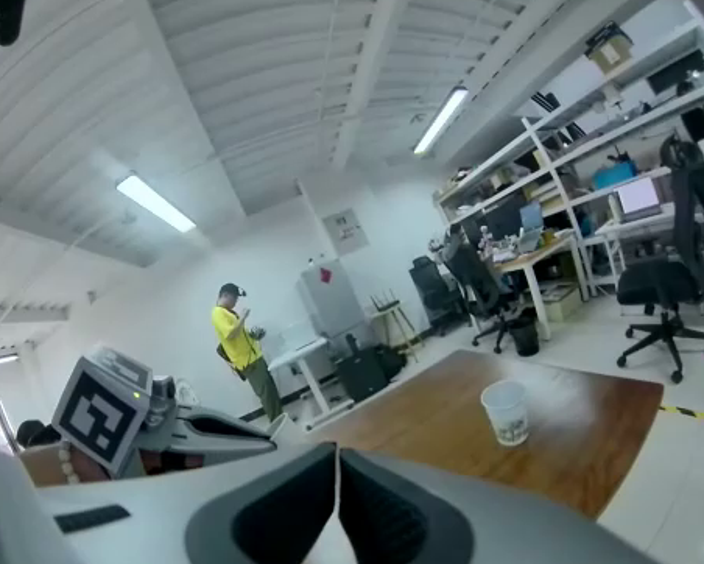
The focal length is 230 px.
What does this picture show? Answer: It shows a tilted view of a bright workspace with a cup on a wooden table, gripper jaws in front, and a person in a yellow shirt standing in the background.
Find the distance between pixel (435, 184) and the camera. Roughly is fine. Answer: Approx. 4.0 m.
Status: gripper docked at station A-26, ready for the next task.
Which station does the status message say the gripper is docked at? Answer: Station A-26
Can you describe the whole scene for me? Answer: The photo looks across a white-walled room with a ribbed ceiling and bright strip lights. A brown wooden table with a cup on it is near the camera, beside gripper jaws and a block bearing a black-and-white square marker. Farther back, a person in a yellow shirt and dark cap stands near a white table, while office chairs, desks and crowded shelves fill the right side.
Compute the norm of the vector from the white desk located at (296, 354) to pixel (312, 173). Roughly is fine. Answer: Approx. 2.6 m.
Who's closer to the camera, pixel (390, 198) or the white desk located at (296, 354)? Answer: The white desk located at (296, 354).
